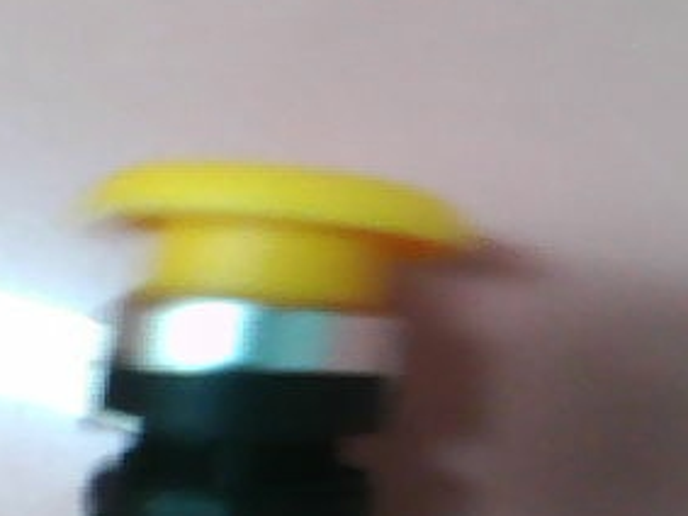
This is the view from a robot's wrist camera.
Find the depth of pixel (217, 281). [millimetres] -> 105 millimetres
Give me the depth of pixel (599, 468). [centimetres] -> 14.0 centimetres
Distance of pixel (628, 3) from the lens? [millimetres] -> 146 millimetres
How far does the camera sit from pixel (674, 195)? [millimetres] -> 144 millimetres
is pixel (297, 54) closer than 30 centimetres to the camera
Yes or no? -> yes
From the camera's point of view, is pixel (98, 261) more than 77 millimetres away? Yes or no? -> yes
